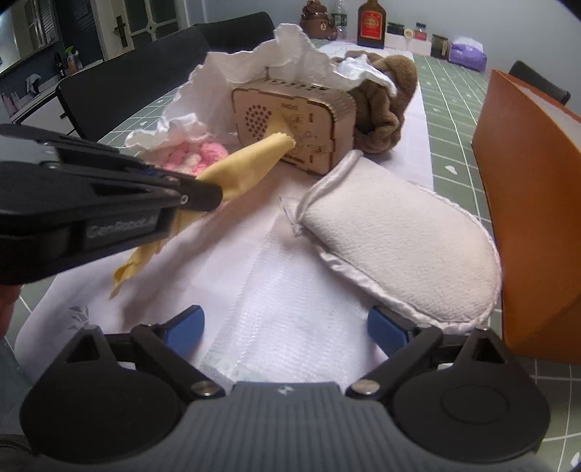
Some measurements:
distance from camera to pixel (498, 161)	19.9 centimetres
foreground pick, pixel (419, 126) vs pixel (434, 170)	Pixel (434, 170)
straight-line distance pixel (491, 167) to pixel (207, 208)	27.3 centimetres
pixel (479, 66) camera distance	64.0 centimetres
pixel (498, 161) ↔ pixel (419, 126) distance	13.9 centimetres
